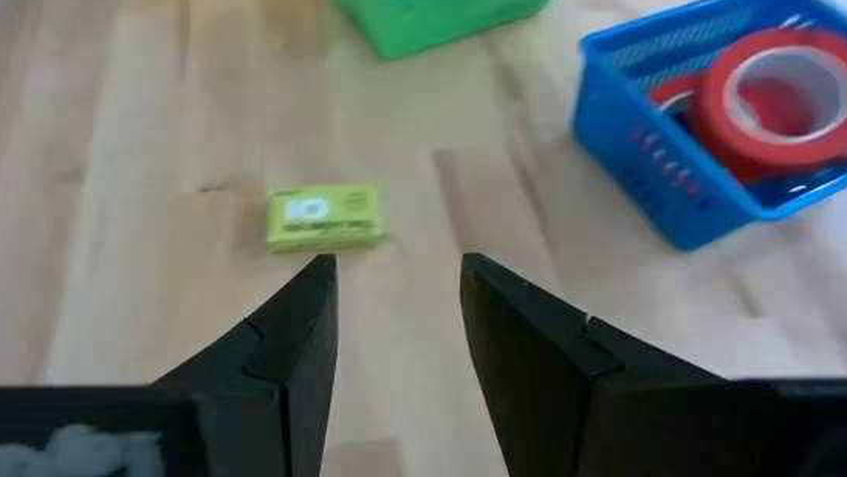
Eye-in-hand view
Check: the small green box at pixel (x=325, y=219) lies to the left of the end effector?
Yes
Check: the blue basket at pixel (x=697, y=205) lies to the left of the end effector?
No
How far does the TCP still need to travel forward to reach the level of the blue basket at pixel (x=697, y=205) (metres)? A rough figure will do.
Still 0.11 metres.
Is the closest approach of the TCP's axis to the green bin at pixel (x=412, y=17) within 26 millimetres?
No
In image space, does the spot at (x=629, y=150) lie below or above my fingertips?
The spot at (x=629, y=150) appears above the fingertips in the camera image.
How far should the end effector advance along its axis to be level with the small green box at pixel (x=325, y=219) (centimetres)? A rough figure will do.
12 centimetres more.
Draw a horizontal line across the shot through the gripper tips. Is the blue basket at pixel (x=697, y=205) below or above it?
In the shot, the blue basket at pixel (x=697, y=205) is above the gripper tips.
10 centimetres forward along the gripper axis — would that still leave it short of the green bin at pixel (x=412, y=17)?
Yes
